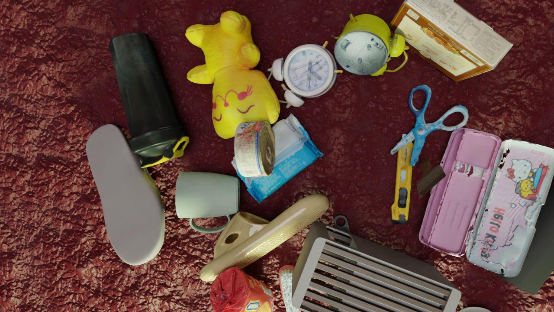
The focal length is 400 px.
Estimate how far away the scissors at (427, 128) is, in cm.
65.0
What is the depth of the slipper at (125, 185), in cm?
73.8
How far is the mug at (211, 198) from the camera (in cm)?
70.5
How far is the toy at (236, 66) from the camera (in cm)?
65.9
